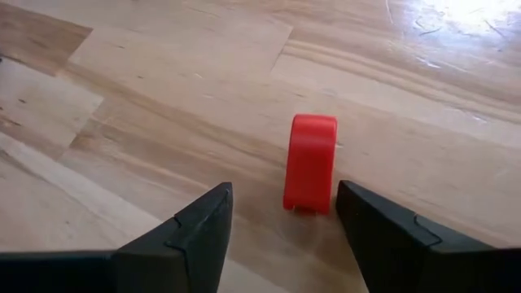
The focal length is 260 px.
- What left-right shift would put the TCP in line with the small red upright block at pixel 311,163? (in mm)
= right by 5
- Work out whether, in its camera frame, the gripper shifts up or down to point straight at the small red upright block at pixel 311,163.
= up
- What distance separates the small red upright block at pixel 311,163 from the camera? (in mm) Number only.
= 92
